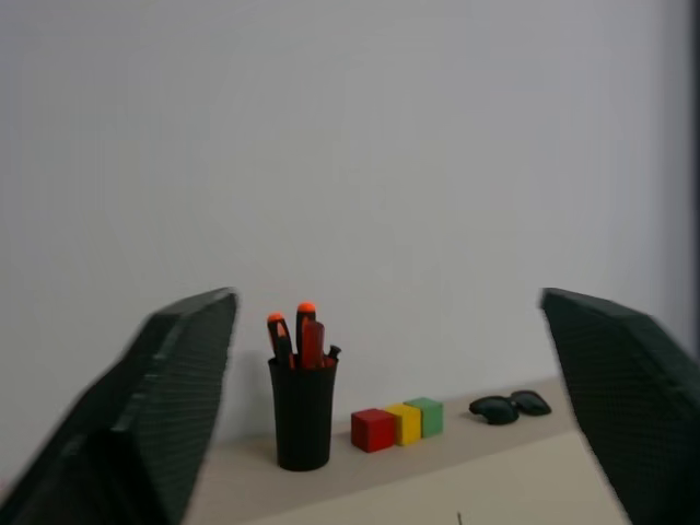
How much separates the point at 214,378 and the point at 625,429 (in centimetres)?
7.5

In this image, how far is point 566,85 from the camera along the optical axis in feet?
2.745

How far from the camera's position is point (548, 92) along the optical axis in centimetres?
81.9

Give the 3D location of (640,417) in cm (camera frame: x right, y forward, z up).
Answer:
(4.6, 6.7, -2.4)

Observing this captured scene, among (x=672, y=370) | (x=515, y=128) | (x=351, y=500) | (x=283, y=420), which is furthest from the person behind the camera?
(x=515, y=128)

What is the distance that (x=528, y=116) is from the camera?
803 millimetres

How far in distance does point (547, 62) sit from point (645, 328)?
0.903 meters

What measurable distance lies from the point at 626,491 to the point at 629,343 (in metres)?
0.025

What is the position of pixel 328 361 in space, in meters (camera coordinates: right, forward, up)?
(-0.024, 0.514, -0.114)

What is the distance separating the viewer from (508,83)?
77.7cm

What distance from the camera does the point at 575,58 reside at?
844 millimetres

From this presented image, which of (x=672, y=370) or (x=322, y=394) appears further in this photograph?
(x=322, y=394)

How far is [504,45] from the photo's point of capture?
2.528 feet

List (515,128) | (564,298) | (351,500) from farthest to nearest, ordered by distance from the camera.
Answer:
(515,128), (351,500), (564,298)

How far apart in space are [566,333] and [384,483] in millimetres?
418

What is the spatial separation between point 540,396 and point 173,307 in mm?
725

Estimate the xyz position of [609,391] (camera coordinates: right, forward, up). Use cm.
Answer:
(4.5, 7.5, -2.2)

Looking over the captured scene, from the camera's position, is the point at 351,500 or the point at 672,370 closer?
the point at 672,370

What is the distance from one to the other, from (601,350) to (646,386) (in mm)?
12

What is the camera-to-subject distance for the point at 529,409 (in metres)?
0.655

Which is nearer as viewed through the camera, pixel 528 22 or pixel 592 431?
pixel 592 431

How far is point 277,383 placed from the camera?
0.484m

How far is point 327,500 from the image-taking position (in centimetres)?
41.5
